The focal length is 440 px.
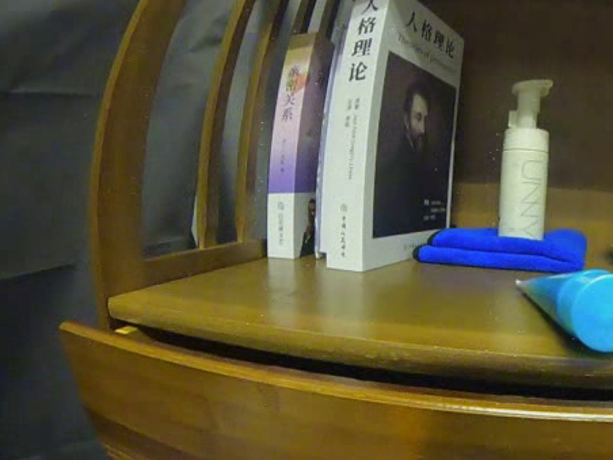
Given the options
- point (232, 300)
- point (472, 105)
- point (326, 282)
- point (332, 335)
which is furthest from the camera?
point (472, 105)

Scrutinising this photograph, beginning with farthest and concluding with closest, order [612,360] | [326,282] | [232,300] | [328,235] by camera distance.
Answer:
[328,235], [326,282], [232,300], [612,360]

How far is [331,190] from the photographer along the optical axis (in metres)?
0.352

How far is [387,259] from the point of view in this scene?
1.173 ft

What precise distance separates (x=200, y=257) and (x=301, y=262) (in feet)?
0.298

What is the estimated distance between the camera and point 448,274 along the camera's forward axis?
1.006 ft

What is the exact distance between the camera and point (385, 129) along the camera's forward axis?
0.347m

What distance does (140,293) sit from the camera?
11.20 inches

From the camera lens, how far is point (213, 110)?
1.153 feet

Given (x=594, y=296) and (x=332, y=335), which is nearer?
(x=594, y=296)

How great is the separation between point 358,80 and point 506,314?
0.782 ft

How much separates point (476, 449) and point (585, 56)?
51.7cm

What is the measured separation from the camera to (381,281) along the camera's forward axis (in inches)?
11.35

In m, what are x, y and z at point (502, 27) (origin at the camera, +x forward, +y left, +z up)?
(0.472, -0.206, 0.302)

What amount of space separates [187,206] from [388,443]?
863 mm

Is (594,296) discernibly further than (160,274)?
No

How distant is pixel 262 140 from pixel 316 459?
1.076ft

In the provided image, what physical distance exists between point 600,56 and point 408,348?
0.482 meters

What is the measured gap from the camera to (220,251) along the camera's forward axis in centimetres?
37.3

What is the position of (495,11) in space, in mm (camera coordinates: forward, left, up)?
(477, -196, 333)

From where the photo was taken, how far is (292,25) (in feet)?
1.364

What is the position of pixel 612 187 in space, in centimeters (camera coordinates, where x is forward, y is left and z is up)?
(40.8, -33.0, 6.6)

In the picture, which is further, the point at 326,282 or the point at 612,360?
the point at 326,282
